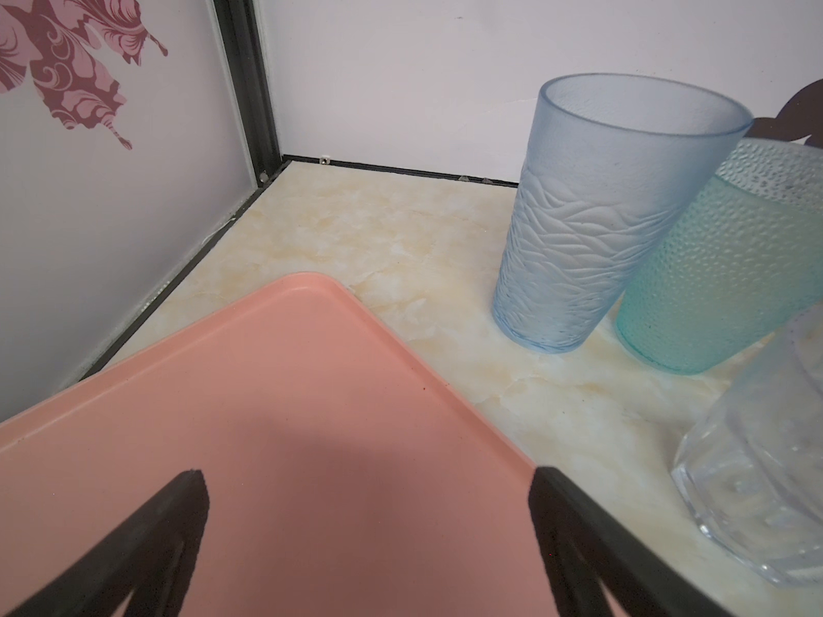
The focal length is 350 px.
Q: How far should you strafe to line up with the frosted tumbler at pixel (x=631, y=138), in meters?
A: right by 0.105
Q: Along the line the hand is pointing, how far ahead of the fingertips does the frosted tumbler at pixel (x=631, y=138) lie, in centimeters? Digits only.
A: 8.2
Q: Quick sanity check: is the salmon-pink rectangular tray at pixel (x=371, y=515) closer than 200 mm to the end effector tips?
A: yes
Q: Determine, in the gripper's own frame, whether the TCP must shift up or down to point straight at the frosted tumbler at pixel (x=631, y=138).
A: up
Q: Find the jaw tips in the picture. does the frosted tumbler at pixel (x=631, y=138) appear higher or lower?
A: higher
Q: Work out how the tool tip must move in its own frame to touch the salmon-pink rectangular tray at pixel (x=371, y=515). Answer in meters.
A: right by 0.004, then down by 0.080, then forward by 0.045
